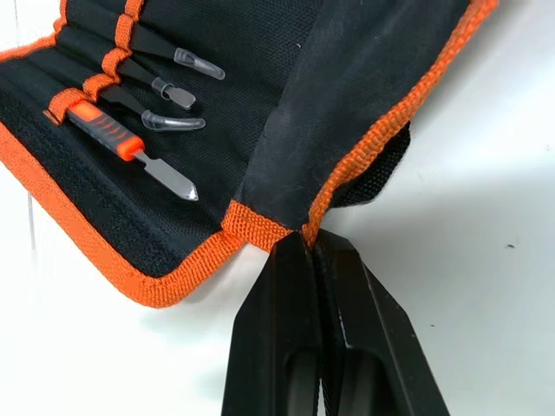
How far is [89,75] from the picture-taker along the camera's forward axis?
0.146m

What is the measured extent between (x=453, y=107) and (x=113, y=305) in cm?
14.5

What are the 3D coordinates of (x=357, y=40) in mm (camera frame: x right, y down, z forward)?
(22, -46, 93)

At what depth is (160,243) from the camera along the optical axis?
0.111 meters

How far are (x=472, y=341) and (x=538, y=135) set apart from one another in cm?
5.0

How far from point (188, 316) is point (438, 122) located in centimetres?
10.2

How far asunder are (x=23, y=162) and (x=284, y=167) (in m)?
0.101

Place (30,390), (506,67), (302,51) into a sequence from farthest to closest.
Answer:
(30,390) → (302,51) → (506,67)

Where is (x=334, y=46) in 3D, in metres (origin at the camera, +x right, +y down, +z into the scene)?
(0.016, -0.046, 0.096)

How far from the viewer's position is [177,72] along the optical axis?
0.434ft

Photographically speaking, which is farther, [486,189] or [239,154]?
[239,154]

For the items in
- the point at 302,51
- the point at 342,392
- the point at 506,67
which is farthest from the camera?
the point at 302,51

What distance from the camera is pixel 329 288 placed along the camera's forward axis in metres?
0.070

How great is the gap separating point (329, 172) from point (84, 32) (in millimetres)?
144

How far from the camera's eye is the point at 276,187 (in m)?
0.103

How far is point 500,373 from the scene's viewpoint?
0.077m

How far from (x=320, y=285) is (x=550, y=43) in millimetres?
75

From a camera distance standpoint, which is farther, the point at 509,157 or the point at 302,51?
the point at 302,51

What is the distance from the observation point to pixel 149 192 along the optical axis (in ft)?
0.395

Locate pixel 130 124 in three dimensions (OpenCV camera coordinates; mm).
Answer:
(-59, -34, 137)

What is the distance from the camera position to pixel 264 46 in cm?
11.1

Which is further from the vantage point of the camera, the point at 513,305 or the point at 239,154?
the point at 239,154

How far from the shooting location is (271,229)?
0.105 m
